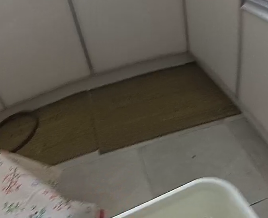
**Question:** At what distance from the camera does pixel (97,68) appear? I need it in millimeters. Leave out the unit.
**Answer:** 977

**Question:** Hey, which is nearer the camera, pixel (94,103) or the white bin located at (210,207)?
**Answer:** white bin located at (210,207)

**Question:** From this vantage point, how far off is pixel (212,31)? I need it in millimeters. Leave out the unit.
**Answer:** 734

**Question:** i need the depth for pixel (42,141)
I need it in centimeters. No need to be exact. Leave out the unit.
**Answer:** 87

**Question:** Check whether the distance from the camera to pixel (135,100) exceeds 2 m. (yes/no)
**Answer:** No.

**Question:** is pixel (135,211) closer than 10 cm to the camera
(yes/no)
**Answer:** No.

